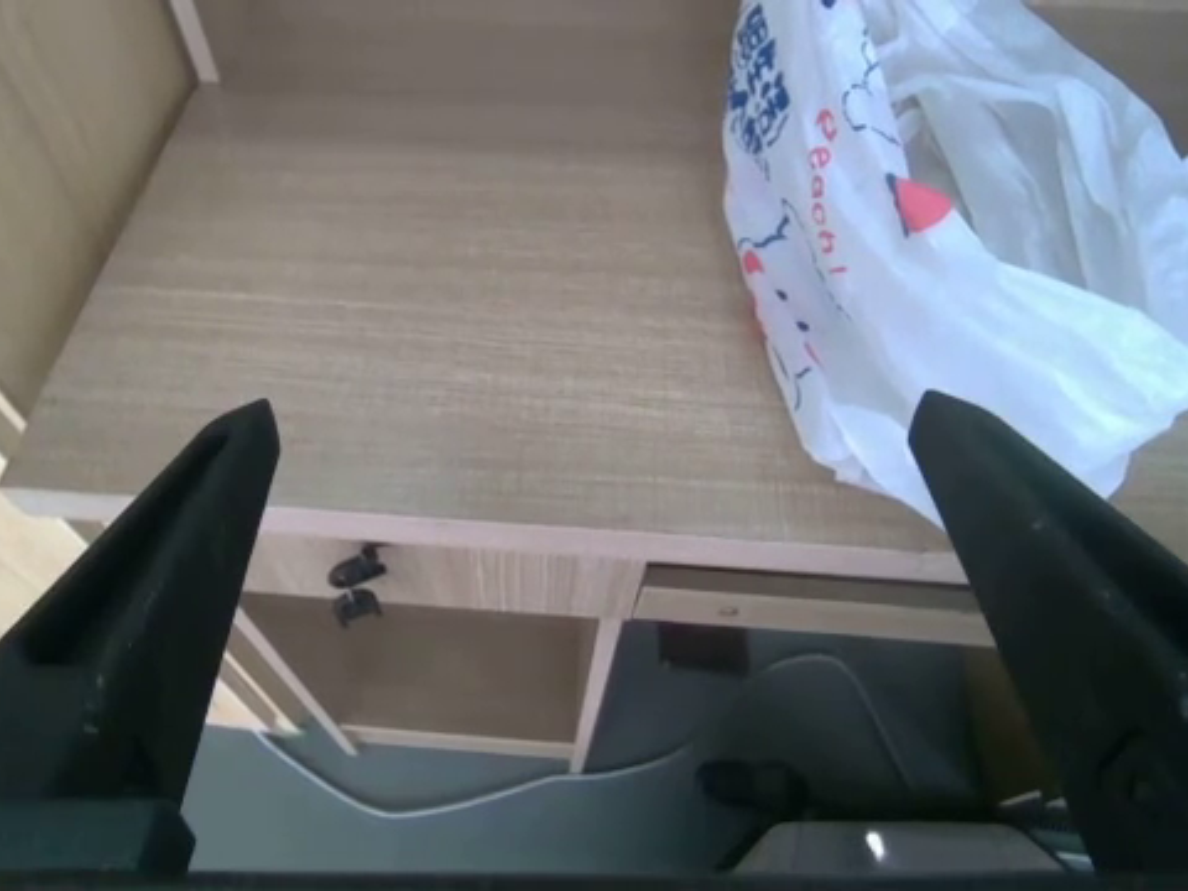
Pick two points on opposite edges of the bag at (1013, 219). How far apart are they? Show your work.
Physical size ≈ 20.2 cm
Edge pixels: (754, 304), (1185, 163)
Apparent size = sqrt((1185 - 754)^2 + (304 - 163)^2) = 453 px
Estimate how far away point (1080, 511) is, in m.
0.096
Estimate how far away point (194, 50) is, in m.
0.506
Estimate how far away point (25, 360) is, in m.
0.416
